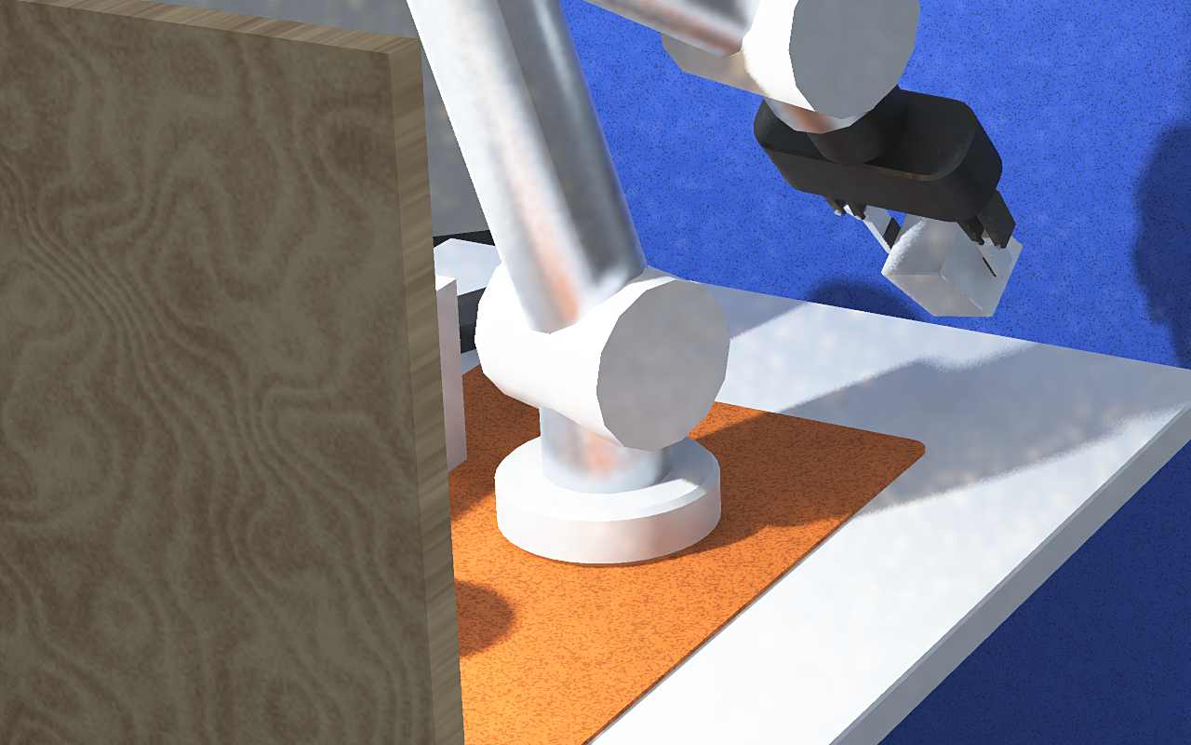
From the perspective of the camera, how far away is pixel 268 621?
1274 mm

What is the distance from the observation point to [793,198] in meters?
2.32

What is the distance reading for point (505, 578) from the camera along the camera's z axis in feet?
5.87

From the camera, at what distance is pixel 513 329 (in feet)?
5.88

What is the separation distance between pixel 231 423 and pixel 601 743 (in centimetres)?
43.1

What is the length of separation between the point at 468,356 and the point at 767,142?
1.056 feet

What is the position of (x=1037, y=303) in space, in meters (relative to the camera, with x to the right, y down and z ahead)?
(0.316, -0.050, 2.239)

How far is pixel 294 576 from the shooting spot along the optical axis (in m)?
1.26

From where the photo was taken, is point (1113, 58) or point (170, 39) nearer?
point (170, 39)

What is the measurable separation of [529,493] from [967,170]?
31.7 cm

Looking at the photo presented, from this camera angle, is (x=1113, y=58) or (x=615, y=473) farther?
(x=1113, y=58)

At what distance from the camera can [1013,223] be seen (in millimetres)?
1916

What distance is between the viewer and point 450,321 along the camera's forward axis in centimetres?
190.2

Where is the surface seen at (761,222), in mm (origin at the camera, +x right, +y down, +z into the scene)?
(124, -113, 2340)

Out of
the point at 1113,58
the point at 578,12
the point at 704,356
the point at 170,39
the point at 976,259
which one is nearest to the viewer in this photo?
the point at 170,39

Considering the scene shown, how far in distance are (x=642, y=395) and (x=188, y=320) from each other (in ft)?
1.84

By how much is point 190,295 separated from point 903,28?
0.64 meters

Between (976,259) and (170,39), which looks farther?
(976,259)

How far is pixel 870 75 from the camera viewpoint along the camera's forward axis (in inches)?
68.56

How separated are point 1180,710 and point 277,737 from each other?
1152 mm

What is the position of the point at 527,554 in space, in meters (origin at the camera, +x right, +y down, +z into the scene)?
(-0.040, 0.106, 1.816)

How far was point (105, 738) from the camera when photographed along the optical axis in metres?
1.35

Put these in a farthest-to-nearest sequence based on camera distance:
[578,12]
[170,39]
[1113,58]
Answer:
[578,12]
[1113,58]
[170,39]
